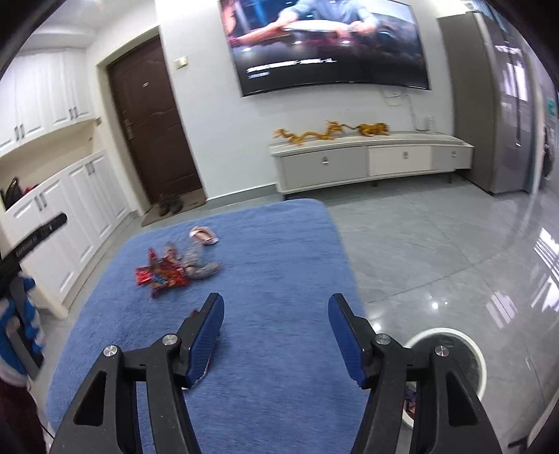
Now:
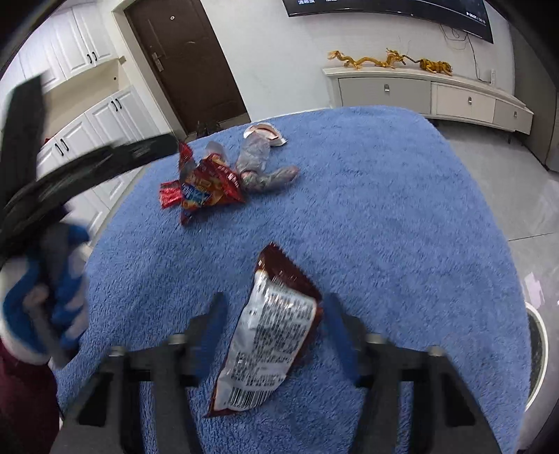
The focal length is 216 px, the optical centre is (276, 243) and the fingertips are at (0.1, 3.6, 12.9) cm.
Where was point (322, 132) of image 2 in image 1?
[242, 231]
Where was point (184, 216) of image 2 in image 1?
[153, 292]
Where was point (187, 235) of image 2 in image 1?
[155, 304]
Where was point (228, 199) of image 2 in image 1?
[178, 283]
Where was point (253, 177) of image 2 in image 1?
[193, 270]
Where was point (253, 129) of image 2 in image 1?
[196, 231]
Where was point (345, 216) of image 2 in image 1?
[243, 292]
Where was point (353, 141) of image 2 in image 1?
[260, 237]
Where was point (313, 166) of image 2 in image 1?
[231, 259]
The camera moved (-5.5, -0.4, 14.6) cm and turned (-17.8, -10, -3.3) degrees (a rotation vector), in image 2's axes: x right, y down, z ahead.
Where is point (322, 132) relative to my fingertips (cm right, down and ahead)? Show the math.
Match in image 1: (242, 231)
Lens distortion: too large to triangulate
Estimated depth: about 27.1 cm
Right of the camera: about 6.6 cm
Down from the camera: about -15.7 cm
Offset = (right, down, depth) - fingertips = (6.6, -15.7, 27.1) - (0.1, 3.6, 12.9) = (6.5, -19.3, 14.2) cm
Is that point where the fingertips would close? no
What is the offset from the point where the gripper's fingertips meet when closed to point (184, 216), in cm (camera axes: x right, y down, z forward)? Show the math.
Match in image 1: (153, 292)
Lens distortion: too large to triangulate
Estimated depth: about 21.8 cm
Right of the camera: about -10.0 cm
Down from the camera: about -2.9 cm
Offset = (right, down, depth) - fingertips = (-10.0, -2.9, 21.8) - (0.1, 3.6, 12.9) = (-10.1, -6.5, 8.9) cm
Is that point where the fingertips would close? no
